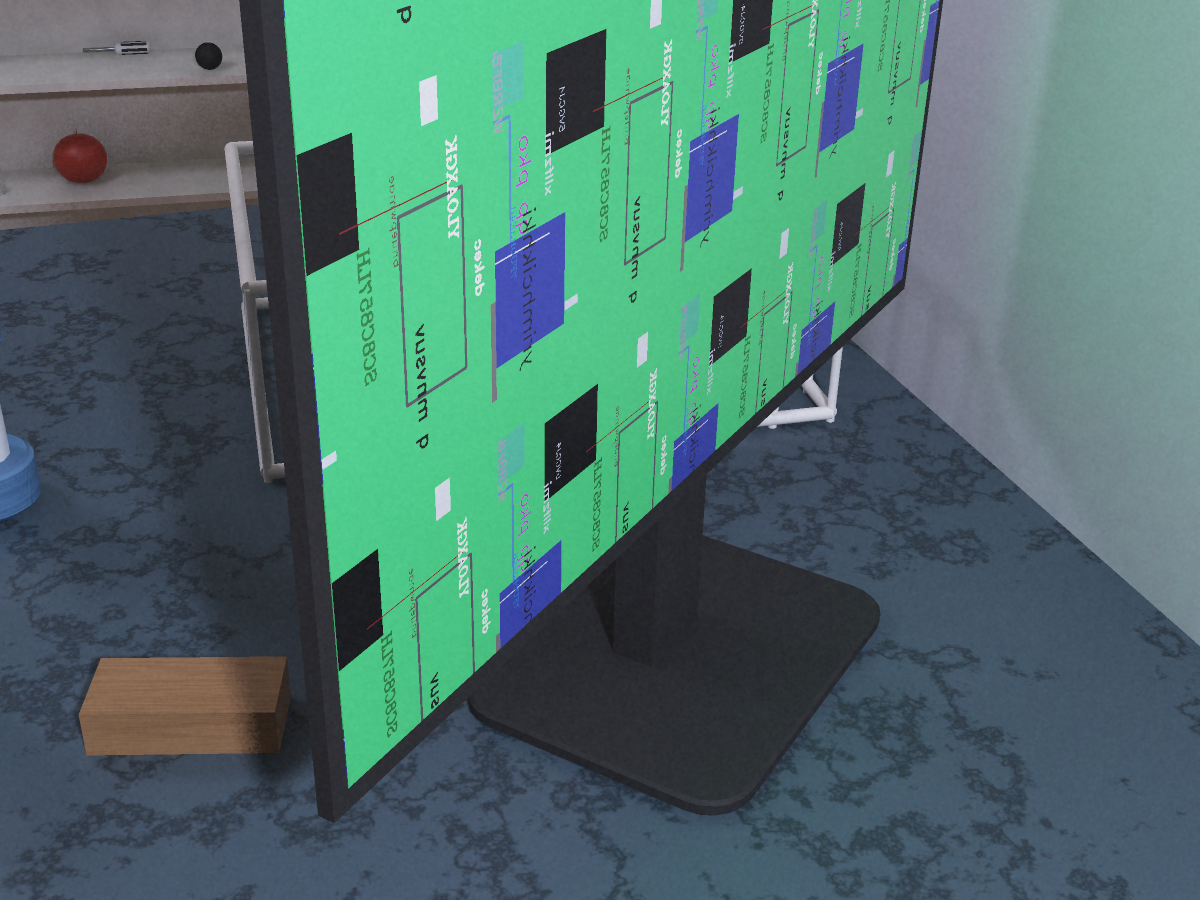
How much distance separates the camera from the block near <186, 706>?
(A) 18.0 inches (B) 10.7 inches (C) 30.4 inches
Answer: (C) 30.4 inches
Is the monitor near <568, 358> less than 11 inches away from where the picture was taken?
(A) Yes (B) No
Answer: (B) No
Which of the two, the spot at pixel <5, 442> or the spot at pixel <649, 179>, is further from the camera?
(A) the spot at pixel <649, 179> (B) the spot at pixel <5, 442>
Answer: (B) the spot at pixel <5, 442>
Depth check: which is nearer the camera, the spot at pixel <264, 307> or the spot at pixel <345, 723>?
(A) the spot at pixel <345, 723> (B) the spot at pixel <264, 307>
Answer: (A) the spot at pixel <345, 723>
